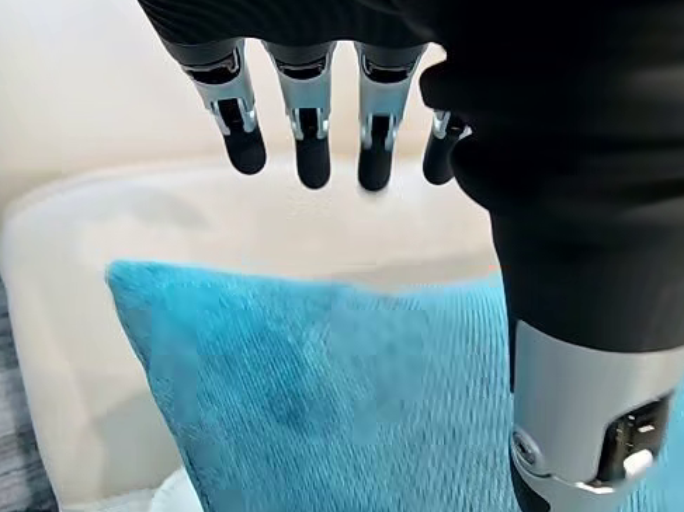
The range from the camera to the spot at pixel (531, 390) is 7 cm.
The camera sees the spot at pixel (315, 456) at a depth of 18 cm.
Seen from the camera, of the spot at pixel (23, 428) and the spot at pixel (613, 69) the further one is the spot at pixel (23, 428).
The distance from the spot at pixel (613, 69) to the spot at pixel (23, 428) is 64 cm.
